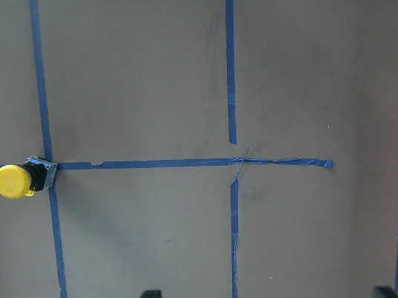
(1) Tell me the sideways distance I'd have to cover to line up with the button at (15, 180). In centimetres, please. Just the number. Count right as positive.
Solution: -26.2
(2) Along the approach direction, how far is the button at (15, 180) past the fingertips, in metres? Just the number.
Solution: 0.222
